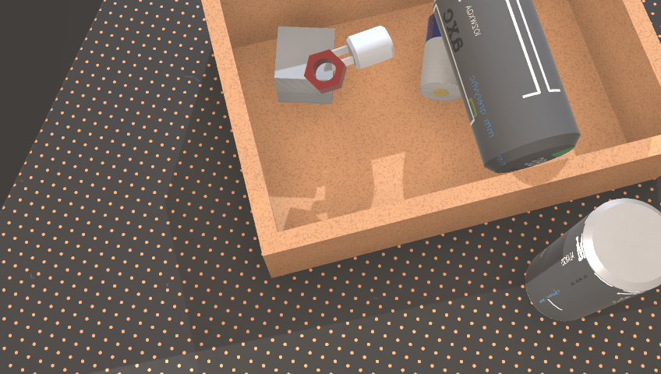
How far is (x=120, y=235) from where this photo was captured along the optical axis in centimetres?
54.2

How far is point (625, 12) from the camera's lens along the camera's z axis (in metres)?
0.52

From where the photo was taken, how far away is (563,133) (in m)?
0.47

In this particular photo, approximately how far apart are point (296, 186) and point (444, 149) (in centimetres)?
11.6

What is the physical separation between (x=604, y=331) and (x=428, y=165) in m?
0.17

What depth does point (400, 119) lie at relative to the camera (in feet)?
1.86

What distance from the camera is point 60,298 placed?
0.53 meters

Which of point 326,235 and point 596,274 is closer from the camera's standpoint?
point 596,274

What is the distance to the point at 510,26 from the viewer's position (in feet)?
1.60

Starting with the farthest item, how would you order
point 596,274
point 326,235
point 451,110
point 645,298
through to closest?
point 451,110 > point 645,298 > point 326,235 > point 596,274

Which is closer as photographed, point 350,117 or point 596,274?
point 596,274

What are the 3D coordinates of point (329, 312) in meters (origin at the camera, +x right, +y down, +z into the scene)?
(-0.001, 0.090, 0.525)

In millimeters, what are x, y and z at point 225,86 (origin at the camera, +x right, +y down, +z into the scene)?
(-71, -68, 497)

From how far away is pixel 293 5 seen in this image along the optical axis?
549 millimetres

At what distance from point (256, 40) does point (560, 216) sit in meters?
0.27

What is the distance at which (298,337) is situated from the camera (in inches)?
20.46

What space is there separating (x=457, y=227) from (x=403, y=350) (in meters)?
0.10
